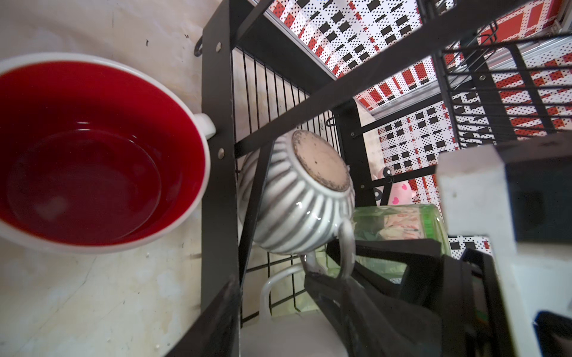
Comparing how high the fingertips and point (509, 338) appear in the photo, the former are higher.
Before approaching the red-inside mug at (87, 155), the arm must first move 0.135 metres left and 0.040 metres up.
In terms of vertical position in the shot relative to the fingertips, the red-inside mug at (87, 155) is further up.
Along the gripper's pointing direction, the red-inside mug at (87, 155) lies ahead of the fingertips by 0.064 metres.
